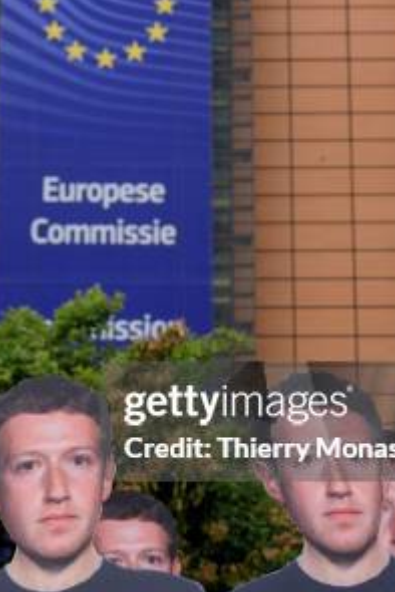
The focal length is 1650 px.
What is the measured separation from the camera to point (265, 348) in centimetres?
4111

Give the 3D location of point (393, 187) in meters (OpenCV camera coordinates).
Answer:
(5.01, -2.76, 41.89)

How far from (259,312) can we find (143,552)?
104ft

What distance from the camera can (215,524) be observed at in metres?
18.5

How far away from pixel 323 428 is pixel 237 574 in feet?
35.1

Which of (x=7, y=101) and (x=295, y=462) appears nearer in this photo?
(x=295, y=462)

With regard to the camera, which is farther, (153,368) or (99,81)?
(99,81)

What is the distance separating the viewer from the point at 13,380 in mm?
21275

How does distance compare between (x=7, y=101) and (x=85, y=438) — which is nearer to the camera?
(x=85, y=438)

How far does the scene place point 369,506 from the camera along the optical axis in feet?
30.7

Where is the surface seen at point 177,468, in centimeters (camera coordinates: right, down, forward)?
(-11, 98, 946)

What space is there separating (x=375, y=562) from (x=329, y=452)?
0.66m

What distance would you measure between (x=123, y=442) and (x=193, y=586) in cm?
90

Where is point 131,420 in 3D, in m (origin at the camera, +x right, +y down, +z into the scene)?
(-0.38, 0.71, 9.46)

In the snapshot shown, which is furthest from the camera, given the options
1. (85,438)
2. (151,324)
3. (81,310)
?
(151,324)

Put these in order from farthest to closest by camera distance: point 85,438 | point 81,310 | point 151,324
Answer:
point 151,324 > point 81,310 > point 85,438

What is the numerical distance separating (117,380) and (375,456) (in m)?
1.60

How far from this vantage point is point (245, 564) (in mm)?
19676

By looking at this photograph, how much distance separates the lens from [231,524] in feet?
62.0

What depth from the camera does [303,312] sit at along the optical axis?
4104cm

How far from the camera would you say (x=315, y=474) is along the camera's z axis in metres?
9.37

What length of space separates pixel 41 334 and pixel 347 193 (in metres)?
19.5

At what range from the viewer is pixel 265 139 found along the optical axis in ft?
140
